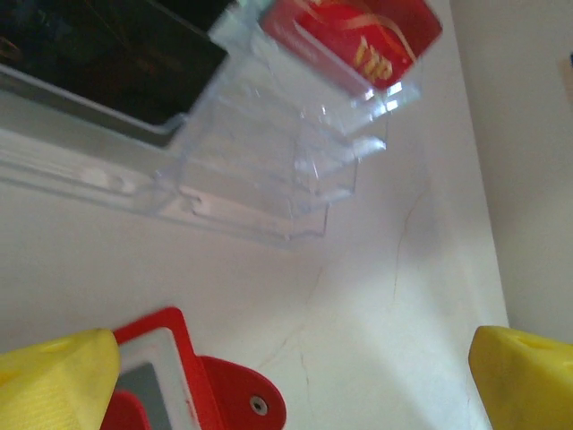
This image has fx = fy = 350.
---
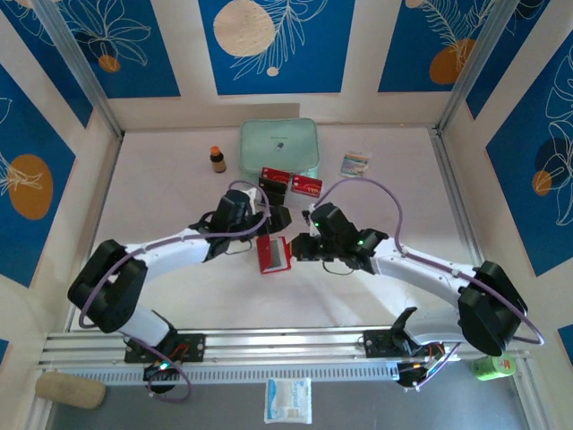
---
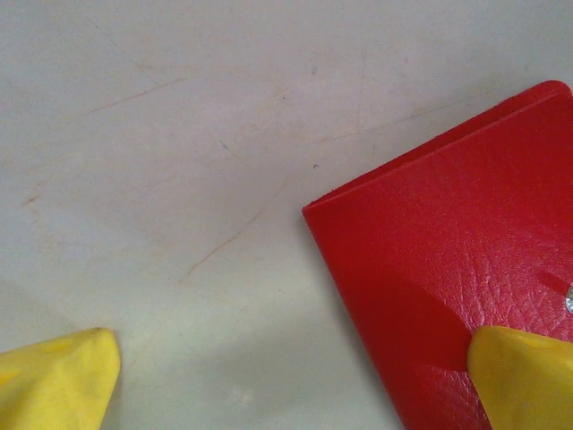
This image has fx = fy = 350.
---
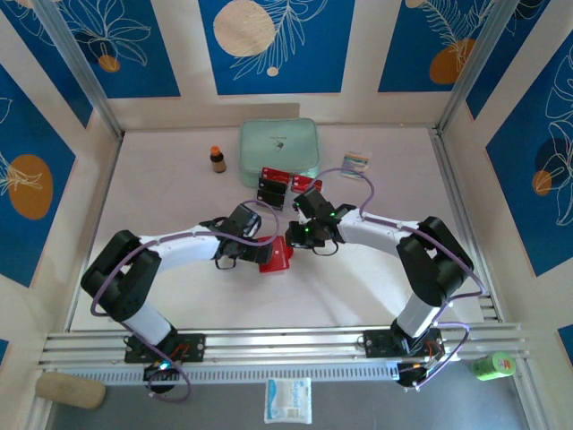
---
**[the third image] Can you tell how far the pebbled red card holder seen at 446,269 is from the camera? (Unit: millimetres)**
94 millimeters

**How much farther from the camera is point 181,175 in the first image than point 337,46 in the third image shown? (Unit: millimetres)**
95 millimeters

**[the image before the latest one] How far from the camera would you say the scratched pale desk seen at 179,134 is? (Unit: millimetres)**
93 millimeters

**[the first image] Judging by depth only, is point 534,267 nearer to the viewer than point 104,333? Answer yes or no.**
no

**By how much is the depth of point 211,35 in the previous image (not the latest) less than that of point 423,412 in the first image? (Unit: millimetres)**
237 millimeters

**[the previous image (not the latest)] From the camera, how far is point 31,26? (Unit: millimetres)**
88 millimeters

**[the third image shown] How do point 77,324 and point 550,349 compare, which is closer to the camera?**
point 550,349

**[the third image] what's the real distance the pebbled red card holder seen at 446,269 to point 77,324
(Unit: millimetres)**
101 millimeters

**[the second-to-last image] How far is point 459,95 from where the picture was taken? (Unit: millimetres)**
100 millimeters

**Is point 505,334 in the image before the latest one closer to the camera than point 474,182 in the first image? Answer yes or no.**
yes

